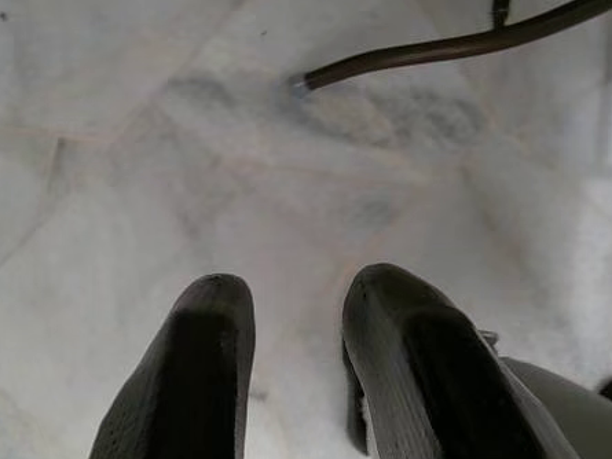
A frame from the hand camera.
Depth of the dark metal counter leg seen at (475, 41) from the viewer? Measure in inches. 22.1
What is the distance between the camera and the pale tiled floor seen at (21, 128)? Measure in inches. 26.5
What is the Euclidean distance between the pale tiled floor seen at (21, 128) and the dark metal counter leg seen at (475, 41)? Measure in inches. 20.9
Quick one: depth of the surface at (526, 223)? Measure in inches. 26.8
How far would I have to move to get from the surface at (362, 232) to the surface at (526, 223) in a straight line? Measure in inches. 7.6
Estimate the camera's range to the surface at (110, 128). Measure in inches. 26.6
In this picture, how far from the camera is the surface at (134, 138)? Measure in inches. 26.6
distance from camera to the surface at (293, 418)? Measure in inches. 25.1
